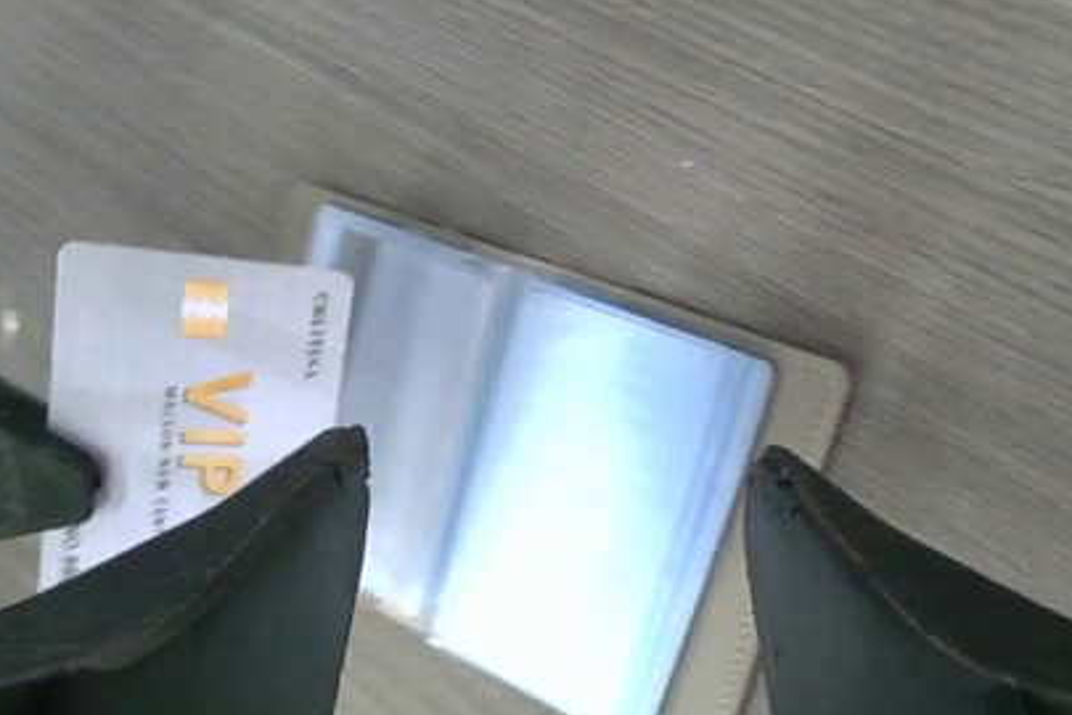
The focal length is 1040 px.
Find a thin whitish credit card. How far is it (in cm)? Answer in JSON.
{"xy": [199, 364], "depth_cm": 20.3}
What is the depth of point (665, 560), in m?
0.234
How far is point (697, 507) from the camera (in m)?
0.231
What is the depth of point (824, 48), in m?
0.229
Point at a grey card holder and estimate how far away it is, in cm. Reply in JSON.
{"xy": [570, 425], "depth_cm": 24.4}
